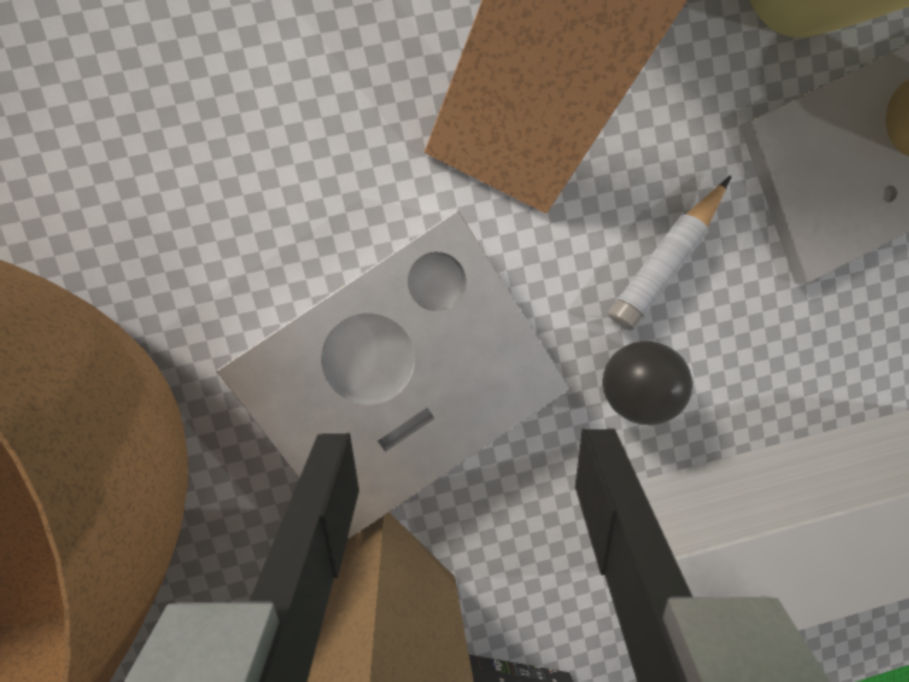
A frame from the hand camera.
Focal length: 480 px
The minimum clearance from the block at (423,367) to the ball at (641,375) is 20 mm.
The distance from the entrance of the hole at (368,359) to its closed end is 11 mm.
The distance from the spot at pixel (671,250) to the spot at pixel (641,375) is 69 mm.
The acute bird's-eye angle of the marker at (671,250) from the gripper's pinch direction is 52°.
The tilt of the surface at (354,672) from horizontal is 90°.
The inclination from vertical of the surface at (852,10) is 11°.
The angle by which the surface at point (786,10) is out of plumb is 13°.
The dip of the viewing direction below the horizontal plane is 81°.
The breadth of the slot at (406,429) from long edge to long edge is 7 mm.
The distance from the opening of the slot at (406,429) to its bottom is 11 mm.
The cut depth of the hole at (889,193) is 3 mm.
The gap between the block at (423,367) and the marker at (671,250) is 42 mm.
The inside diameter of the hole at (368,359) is 43 mm.
